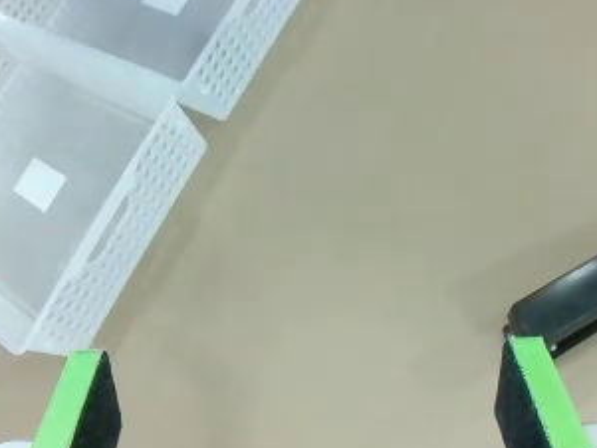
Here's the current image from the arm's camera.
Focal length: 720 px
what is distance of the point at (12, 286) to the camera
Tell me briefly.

Roughly 57.3 centimetres.

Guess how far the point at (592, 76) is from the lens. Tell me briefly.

It's roughly 45.6 centimetres from the lens.

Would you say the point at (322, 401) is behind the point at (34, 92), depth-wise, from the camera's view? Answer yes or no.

no

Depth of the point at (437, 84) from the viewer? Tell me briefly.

It's roughly 49.7 centimetres from the lens.

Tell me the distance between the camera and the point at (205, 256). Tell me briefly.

Around 51.8 centimetres.

